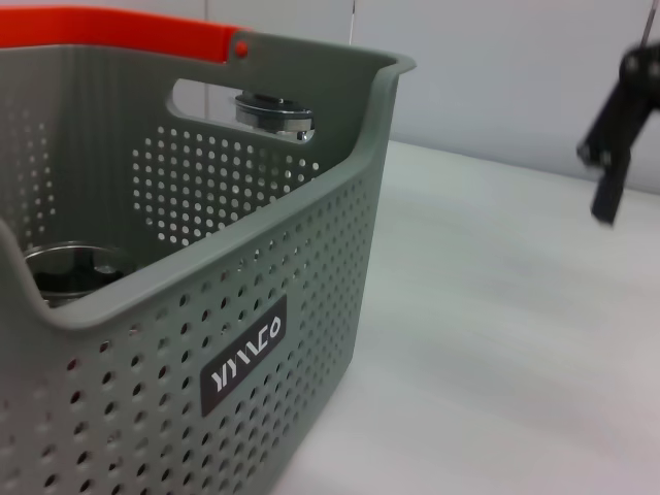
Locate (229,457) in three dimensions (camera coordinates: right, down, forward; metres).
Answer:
(-0.036, 0.079, 0.244)

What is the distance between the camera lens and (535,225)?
25.64 inches

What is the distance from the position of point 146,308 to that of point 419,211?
506 millimetres

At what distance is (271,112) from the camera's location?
53.8 centimetres

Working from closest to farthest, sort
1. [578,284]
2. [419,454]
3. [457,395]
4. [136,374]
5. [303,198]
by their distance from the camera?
[136,374]
[303,198]
[419,454]
[457,395]
[578,284]

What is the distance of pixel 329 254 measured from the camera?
290mm

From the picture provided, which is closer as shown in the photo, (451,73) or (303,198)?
(303,198)

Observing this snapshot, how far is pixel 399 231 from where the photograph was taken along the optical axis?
60.6 cm

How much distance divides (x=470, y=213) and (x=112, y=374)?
0.543m

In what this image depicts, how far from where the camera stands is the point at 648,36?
741 mm

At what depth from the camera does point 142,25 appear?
0.411m

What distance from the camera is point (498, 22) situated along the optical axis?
2.652 ft

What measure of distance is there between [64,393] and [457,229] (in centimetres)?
50.9

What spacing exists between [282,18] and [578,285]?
1.914 feet

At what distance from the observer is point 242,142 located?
414mm

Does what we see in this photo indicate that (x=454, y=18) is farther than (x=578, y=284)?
Yes

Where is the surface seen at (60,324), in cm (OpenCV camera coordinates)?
(-6.0, 1.6, 14.4)

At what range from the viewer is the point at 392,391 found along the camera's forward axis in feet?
1.251

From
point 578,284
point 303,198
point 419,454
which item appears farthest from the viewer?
point 578,284

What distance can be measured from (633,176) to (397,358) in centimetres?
54.5

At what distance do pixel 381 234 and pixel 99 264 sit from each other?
0.881 ft

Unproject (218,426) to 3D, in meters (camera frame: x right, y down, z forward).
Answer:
(-0.038, 0.063, 0.229)

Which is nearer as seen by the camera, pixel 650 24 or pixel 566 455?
pixel 566 455
